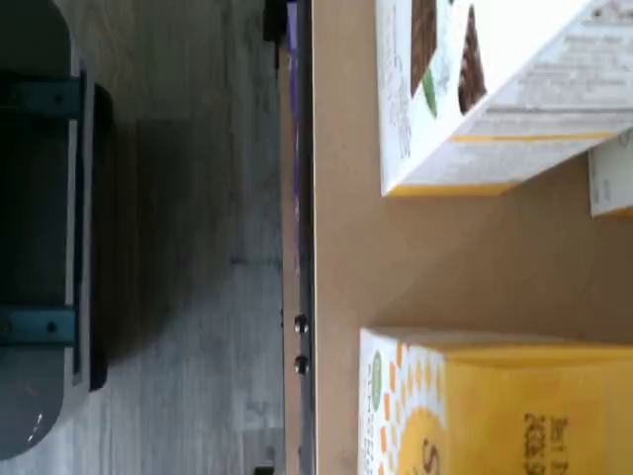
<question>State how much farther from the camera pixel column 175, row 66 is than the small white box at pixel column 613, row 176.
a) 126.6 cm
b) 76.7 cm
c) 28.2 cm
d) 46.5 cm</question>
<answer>b)</answer>
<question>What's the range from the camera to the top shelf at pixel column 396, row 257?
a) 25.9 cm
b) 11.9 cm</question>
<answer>a)</answer>
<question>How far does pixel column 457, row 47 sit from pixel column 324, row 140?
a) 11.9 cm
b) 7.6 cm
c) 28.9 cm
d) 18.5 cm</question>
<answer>a)</answer>
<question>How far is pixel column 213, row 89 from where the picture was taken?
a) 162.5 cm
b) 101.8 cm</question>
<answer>b)</answer>
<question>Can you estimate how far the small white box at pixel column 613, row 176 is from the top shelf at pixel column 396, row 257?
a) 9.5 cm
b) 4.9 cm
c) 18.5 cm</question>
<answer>a)</answer>
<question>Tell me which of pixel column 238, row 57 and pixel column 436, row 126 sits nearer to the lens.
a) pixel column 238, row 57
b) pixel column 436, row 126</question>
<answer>b)</answer>
